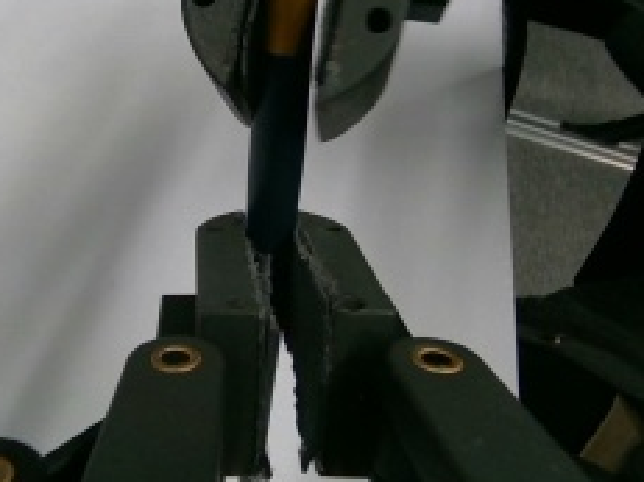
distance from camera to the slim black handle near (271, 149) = 84 mm
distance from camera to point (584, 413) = 355 mm
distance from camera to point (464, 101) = 334 mm
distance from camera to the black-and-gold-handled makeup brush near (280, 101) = 82 mm
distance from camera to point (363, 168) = 285 mm
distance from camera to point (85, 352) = 196 mm
